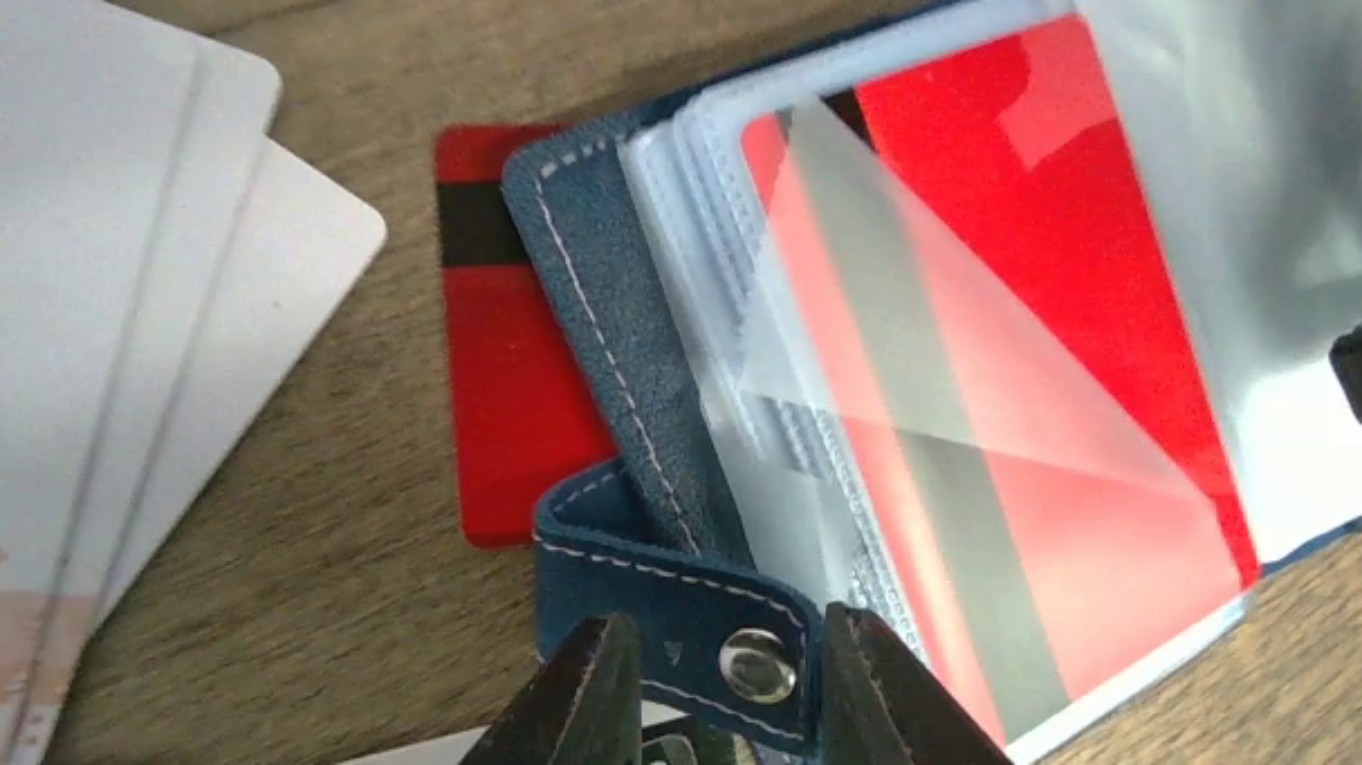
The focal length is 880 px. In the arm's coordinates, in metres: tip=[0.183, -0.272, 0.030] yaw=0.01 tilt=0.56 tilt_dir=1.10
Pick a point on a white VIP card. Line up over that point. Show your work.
White VIP card: at (97, 88)
Spot straight below the gripper: (728, 660)
Offset right in the picture ≈ -0.070 m
Offset up in the picture ≈ 0.065 m
Picture right, in the arm's axes = (cos(yaw), sin(yaw)) = (cos(0.01), sin(0.01)) = (1.000, 0.010)
Picture up, in the arm's axes = (-sin(yaw), cos(yaw)) = (-0.010, 1.000)
Move = offset right * picture right + offset up * picture up = -0.070 * (1.000, 0.010) + 0.065 * (-0.010, 1.000) = (-0.071, 0.064) m
New position = tip + move = (0.183, -0.272) + (-0.071, 0.064) = (0.112, -0.208) m
Distance to move = sqrt((-0.071)^2 + 0.064^2) = 0.096 m
Lined up before the move (within 0.02 m)? 0.096 >= 0.02, so no
